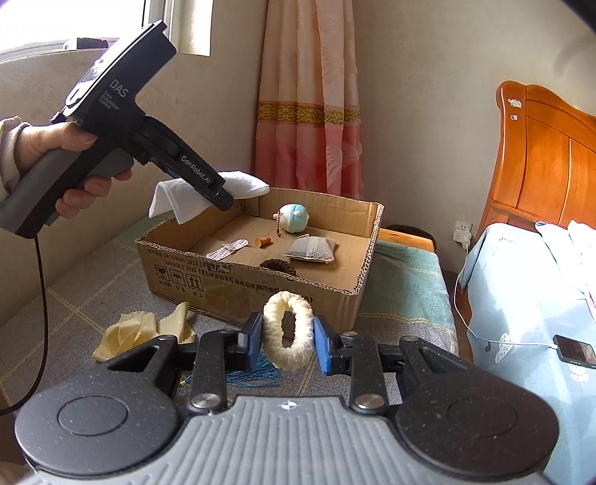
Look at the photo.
Operator: What's the camera's distance to the surface at 283,266?
[A] 7.3 inches
[B] 13.3 inches
Robot: B
Operator: please estimate depth for the surface at 96,177
[A] 6.3 inches
[B] 9.7 inches
[C] 4.0 inches
Robot: A
Operator: How far back from the lens is the surface at 318,110?
[A] 14.6 inches
[B] 31.1 inches
Robot: B
